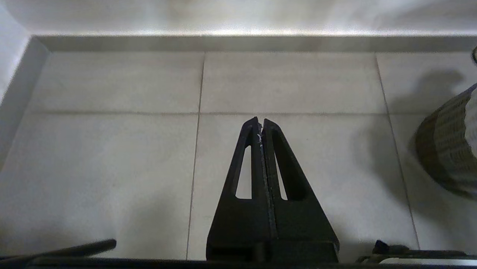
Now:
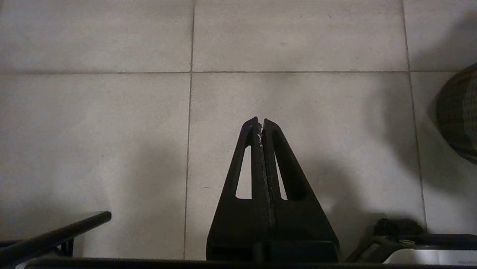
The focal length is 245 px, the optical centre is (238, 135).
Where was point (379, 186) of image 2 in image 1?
[371, 216]
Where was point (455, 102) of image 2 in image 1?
[429, 138]
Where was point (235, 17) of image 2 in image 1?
[238, 70]
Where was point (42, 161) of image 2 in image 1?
[57, 190]
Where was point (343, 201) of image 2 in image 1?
[339, 231]
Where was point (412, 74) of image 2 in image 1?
[391, 116]
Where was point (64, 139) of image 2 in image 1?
[81, 169]
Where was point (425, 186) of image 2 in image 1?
[415, 217]
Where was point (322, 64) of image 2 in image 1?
[312, 107]
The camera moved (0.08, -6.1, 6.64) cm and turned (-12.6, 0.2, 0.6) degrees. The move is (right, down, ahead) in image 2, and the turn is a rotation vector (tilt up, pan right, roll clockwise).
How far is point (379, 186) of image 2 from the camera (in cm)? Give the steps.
Same point in image 1: (371, 216)
Lens distortion: small
Without the rotation = (371, 216) rotated by (12.6, -0.2, -0.6) degrees = (364, 158)
Shift in y = 158 - 186 = -28 px
Pixels from centre = 158 - 135 = 23 px
Depth = (focal length * move down - pixels from centre * move ahead) / shift = (245 * (-6.1) - 23 * 6.64) / (-28) = (-1494.5 - 152.72) / (-28) = -1647.22 / (-28) = 58.8 cm
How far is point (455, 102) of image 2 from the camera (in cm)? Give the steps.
Same point in image 1: (429, 138)
Lens distortion: small
Without the rotation = (429, 138) rotated by (12.6, -0.2, -0.6) degrees = (432, 81)
Shift in x = 432 - 455 = -23 px
Pixels from centre = 432 - 238 = 194 px
Depth = (focal length * move right - pixels from centre * move ahead) / shift = (245 * 0.08 - 194 * 6.64) / (-23) = (19.6 - 1288.16) / (-23) = -1268.56 / (-23) = 55.2 cm
